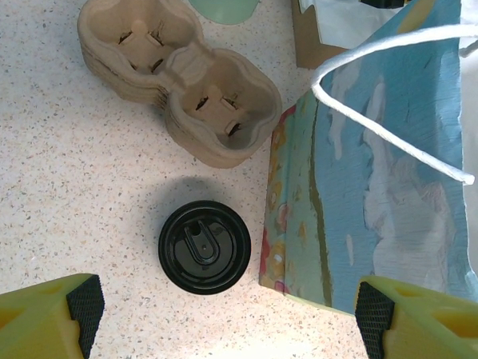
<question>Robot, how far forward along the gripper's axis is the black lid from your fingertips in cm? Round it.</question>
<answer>19</answer>
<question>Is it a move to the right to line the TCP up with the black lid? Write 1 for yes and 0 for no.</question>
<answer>0</answer>
